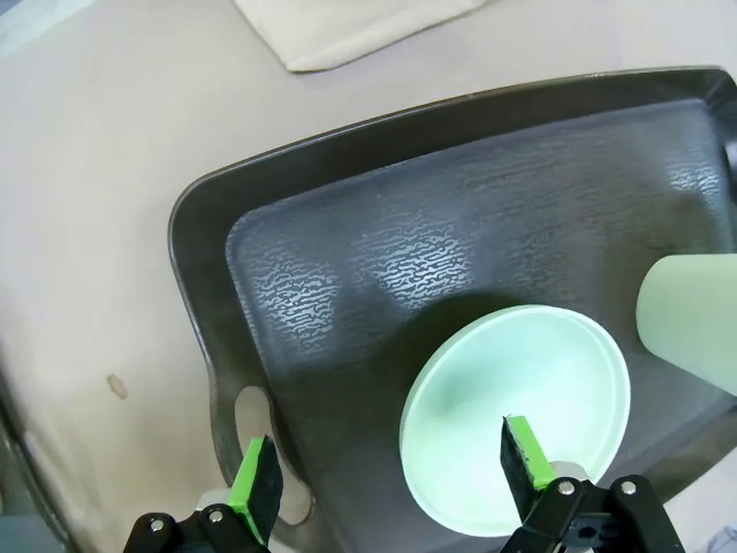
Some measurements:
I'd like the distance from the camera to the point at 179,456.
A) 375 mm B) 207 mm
B
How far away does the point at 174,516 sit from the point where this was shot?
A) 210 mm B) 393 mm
A
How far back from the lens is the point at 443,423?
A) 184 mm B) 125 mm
A
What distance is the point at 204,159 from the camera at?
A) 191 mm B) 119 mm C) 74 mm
A
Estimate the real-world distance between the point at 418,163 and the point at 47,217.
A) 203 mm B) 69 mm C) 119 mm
A
